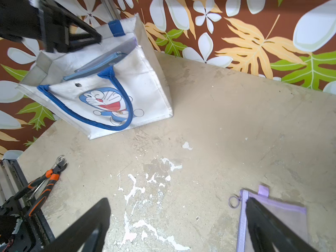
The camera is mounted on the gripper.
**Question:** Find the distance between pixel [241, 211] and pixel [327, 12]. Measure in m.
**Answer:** approximately 0.44 metres

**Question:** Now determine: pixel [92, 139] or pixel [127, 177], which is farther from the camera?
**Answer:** pixel [92, 139]

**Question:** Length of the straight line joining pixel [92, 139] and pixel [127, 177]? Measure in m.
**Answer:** approximately 0.21 metres

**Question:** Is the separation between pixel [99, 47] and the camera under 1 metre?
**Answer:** yes

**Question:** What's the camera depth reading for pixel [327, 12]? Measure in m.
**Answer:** approximately 0.28 metres

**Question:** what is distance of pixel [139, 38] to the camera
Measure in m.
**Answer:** approximately 0.33 metres

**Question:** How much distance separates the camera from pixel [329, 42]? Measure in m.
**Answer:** approximately 0.31 metres

